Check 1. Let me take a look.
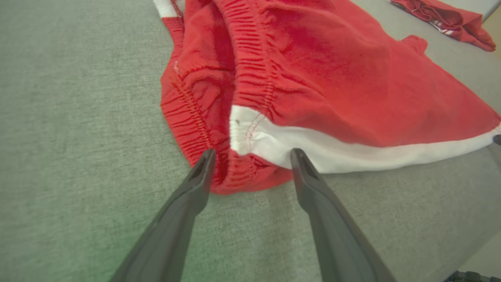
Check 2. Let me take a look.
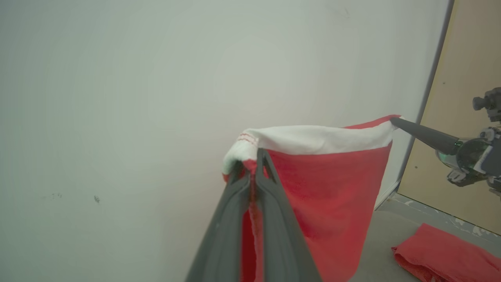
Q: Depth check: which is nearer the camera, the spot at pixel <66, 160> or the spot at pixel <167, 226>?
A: spot at pixel <66, 160>
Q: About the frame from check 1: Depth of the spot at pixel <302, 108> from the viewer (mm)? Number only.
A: 99
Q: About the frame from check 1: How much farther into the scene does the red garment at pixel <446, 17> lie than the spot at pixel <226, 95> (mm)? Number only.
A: 213
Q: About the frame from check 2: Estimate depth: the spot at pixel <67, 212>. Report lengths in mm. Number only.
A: 200
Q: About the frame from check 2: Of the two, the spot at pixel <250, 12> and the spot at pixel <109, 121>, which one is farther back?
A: spot at pixel <250, 12>
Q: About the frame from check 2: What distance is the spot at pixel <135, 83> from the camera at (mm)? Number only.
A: 208
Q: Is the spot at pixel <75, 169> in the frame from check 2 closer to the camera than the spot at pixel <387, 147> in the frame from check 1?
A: no
